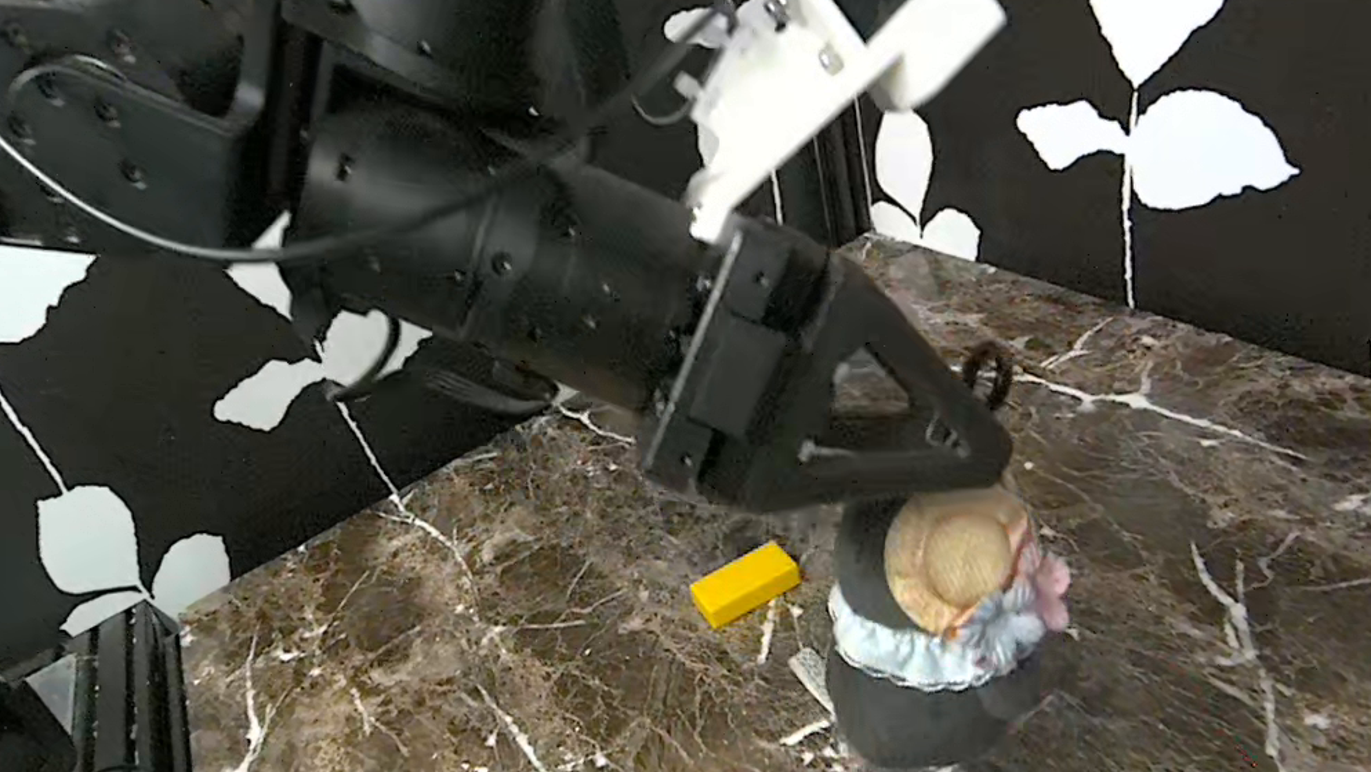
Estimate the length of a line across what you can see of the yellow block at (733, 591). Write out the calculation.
True size ≈ 6.2 cm
Edges: (698, 610), (792, 560)
Size in the image = √((792 - 698)² + (610 - 560)²) = 106 px
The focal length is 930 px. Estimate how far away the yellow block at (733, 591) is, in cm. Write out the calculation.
Distance = focal length × true size / size in the image = 930 × 6.2 / 106 = 54.4 cm
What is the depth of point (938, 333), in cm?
70.4
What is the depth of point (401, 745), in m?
0.55
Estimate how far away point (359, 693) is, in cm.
59.4
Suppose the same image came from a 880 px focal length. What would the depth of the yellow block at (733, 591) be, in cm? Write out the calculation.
Distance = focal length × true size / size in the image = 880 × 6.2 / 106 = 51.5 cm
